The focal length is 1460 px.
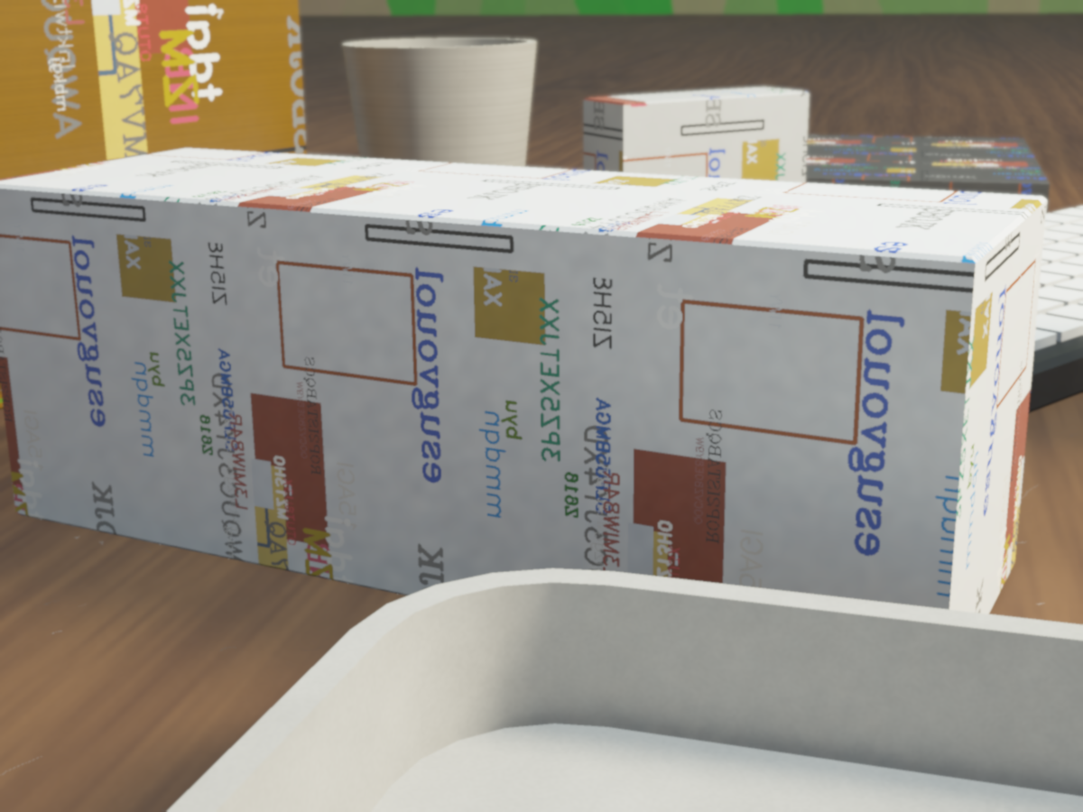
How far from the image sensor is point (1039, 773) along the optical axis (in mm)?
213

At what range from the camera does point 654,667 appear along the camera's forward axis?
228mm

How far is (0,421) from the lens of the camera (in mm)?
406

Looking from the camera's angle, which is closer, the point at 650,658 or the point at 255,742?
the point at 255,742

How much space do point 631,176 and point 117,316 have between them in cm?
11.2

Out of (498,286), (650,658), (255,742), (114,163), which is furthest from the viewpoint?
(114,163)

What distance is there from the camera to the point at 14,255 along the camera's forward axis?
12.36 inches

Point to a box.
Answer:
(523, 371)

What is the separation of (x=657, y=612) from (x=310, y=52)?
2.086m

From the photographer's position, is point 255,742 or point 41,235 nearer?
point 255,742

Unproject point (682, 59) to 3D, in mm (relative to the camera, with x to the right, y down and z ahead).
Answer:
(189, -463, 1954)

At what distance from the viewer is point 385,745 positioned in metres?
0.214

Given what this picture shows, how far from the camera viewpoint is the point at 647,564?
0.262m

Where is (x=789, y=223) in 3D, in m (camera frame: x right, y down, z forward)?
(0.043, -0.032, 0.253)

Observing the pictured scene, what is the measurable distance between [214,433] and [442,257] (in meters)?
0.069

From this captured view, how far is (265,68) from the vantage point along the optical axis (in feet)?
1.559

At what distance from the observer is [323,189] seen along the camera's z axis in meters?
0.298

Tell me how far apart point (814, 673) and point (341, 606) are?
10.4 centimetres
